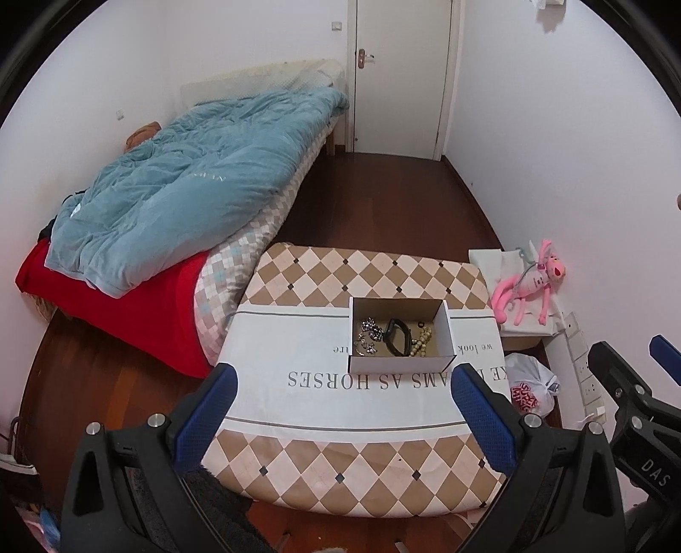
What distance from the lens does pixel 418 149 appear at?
220.5 cm

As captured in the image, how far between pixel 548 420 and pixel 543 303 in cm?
48.4

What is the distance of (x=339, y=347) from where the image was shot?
48.6 cm

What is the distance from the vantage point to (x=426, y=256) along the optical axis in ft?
4.387

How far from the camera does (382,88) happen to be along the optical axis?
5.785 feet

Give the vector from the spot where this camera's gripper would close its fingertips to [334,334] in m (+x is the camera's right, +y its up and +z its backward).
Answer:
(-0.015, -0.053, -0.374)

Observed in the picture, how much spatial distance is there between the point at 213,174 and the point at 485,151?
162.4 cm

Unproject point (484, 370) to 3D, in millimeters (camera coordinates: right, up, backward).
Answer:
(283, -162, -445)

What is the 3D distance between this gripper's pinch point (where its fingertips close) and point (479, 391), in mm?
70

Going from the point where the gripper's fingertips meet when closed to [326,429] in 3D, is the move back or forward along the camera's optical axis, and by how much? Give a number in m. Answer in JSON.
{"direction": "forward", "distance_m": 0.253}

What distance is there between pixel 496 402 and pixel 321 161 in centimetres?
238.1

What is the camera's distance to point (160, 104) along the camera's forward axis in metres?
1.571

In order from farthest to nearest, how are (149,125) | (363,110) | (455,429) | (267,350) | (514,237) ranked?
(363,110) → (149,125) → (514,237) → (267,350) → (455,429)

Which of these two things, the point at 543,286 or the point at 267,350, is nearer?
the point at 267,350

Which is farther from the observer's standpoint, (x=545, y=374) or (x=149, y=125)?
(x=149, y=125)

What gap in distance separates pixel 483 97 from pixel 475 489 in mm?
2012

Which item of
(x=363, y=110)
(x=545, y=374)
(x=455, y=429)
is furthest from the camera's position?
(x=363, y=110)

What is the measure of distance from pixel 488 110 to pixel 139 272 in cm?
195.1

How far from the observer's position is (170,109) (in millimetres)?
1720

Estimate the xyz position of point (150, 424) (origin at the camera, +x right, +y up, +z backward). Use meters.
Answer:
(-0.064, -0.045, -0.060)

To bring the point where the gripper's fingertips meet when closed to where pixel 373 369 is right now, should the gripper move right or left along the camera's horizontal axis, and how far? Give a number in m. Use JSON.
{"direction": "right", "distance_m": 0.054}

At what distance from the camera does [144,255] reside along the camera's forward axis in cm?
44.6

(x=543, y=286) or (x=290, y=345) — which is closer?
(x=290, y=345)

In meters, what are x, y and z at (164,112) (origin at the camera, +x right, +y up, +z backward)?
(-1.743, 1.730, -1.657)

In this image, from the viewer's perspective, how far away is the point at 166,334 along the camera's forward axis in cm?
57.5

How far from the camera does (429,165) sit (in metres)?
2.169

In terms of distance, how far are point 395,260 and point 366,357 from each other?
0.318m
